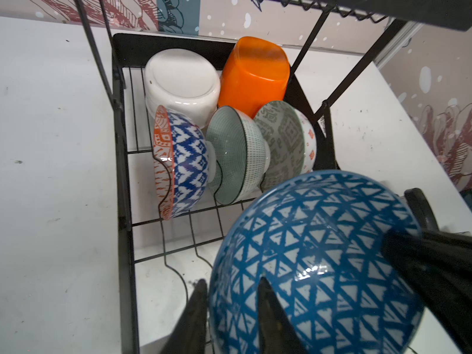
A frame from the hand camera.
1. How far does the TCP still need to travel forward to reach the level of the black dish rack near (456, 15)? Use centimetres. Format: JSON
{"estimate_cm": 9.9}
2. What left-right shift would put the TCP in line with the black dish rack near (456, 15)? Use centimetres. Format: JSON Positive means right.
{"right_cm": 15.2}
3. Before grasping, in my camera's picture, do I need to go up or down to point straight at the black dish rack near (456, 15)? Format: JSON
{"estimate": "up"}
